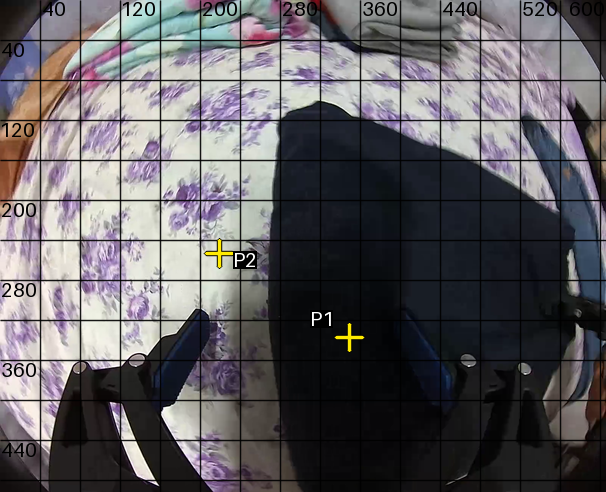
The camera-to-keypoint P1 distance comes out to 3.7 inches.
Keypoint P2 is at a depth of 5.4 inches.
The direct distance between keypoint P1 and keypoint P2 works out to 3.6 inches.
